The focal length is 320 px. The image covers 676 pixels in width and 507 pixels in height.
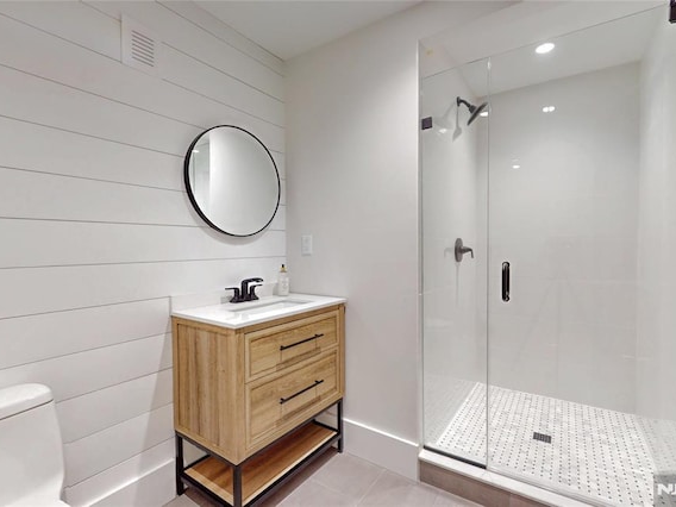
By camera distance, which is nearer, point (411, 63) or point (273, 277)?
point (411, 63)

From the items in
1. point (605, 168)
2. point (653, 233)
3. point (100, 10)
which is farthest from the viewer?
point (605, 168)

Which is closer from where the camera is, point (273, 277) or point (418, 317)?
point (418, 317)

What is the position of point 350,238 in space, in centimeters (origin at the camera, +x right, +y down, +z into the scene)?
(8, -9, 196)

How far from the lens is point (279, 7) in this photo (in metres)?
1.72

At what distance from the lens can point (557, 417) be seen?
2013mm

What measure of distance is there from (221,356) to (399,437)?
1088 mm

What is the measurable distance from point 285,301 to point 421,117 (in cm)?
134

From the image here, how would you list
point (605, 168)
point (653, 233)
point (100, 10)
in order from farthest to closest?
point (605, 168) → point (653, 233) → point (100, 10)

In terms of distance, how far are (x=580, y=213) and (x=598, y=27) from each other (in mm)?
1063

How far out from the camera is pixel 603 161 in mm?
2017

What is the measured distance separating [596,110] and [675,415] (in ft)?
5.85

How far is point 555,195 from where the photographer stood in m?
2.19

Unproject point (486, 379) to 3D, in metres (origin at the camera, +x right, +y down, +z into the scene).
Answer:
(1.05, 0.89, 2.24)

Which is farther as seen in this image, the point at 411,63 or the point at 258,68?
the point at 258,68

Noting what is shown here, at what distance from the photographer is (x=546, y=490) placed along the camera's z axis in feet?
4.65

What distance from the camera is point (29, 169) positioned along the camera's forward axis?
122cm

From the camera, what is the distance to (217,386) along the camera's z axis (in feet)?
4.64

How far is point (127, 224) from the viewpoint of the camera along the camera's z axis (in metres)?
1.48

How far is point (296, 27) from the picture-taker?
1.89 meters

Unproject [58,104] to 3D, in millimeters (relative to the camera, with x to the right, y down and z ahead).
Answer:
(-1080, -580, 1287)

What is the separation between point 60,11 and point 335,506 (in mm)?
2403

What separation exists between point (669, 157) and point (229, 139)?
221 cm
